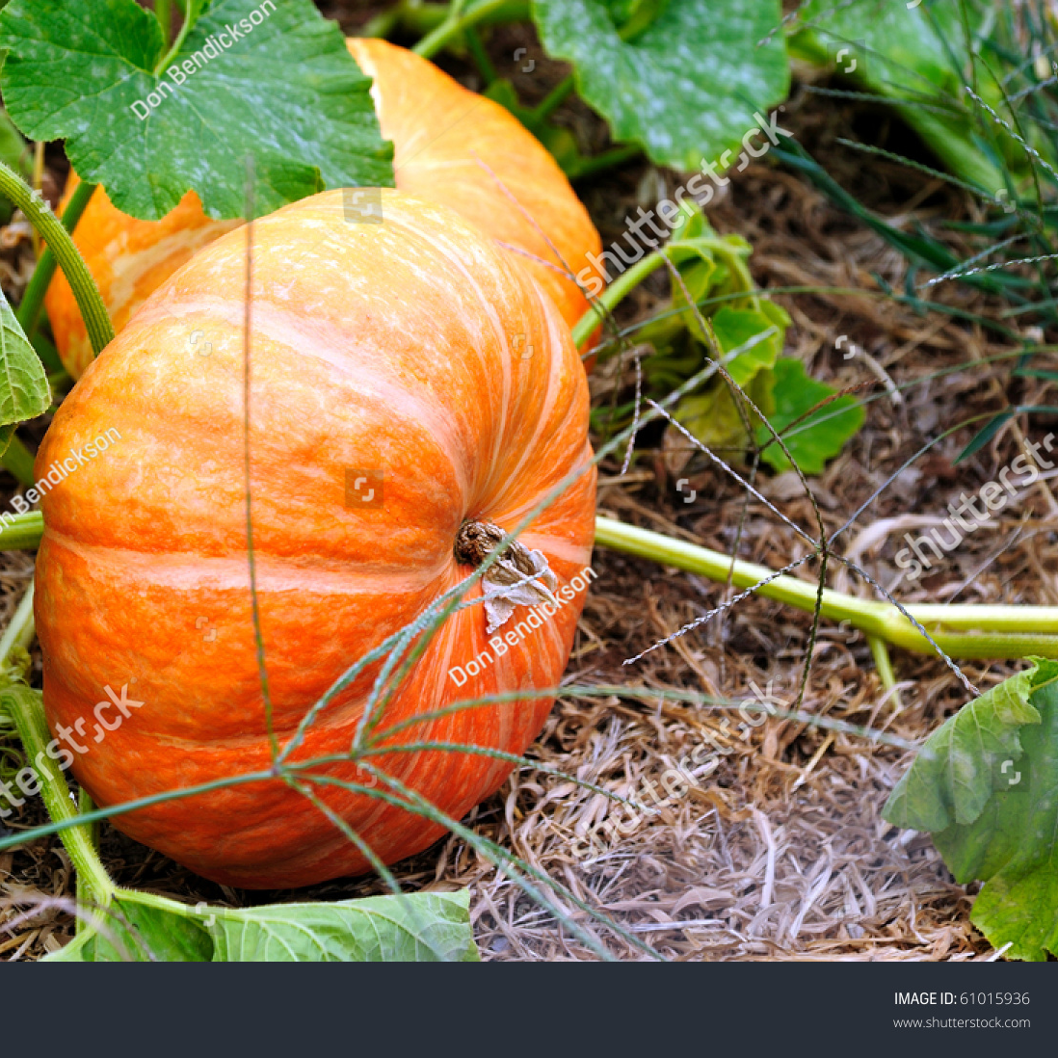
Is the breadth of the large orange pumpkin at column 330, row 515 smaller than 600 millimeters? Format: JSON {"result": true}
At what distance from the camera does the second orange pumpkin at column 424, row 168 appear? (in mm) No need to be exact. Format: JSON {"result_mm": 1294}
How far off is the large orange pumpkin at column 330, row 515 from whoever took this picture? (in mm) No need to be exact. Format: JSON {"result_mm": 998}
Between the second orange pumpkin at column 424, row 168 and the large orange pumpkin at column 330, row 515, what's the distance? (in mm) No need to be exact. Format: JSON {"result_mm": 381}
